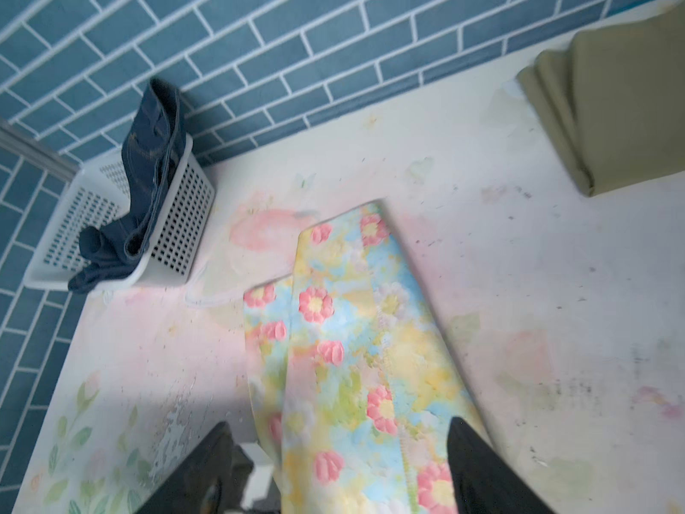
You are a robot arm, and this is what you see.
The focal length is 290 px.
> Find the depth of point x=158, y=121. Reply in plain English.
0.477 m from the camera.
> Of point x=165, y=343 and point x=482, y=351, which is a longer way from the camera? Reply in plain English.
The farther one is point x=165, y=343.
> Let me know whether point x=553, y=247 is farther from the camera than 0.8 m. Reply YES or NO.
NO
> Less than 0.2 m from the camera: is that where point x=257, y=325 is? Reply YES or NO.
NO
